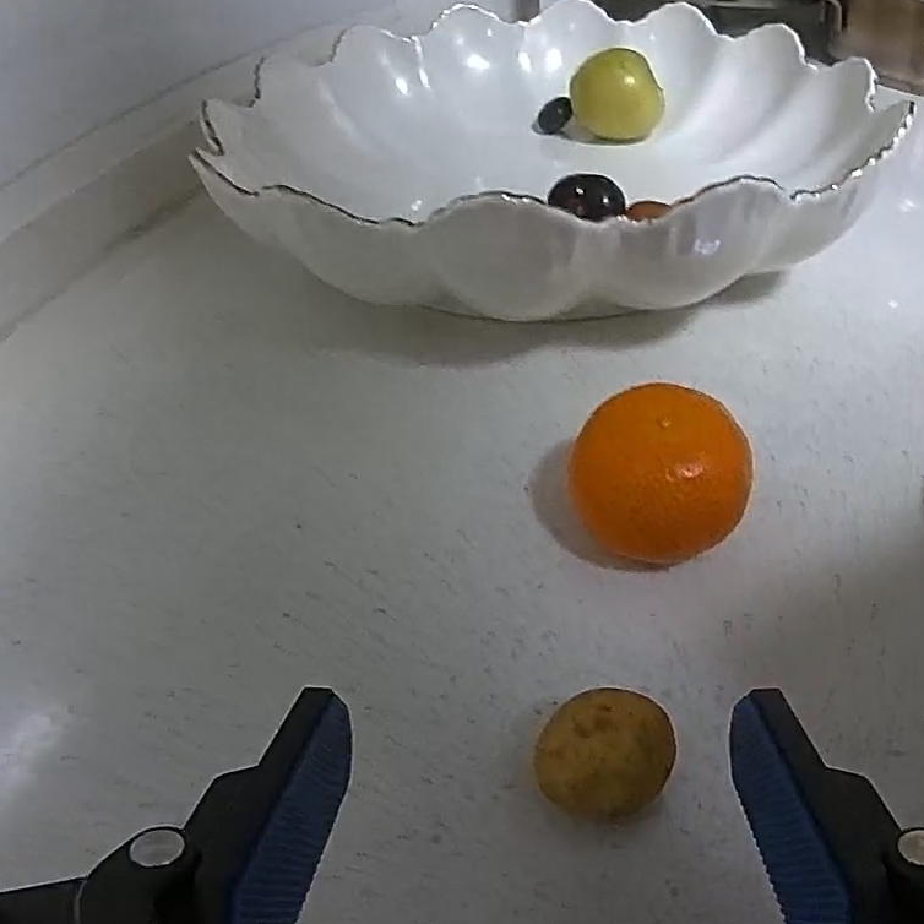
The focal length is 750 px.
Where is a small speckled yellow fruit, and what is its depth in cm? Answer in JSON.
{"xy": [605, 751], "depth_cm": 13.2}
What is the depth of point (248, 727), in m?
0.160
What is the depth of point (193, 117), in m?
0.343
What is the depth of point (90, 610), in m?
0.183
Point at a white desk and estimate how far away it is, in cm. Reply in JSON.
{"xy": [180, 534], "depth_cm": 20.0}
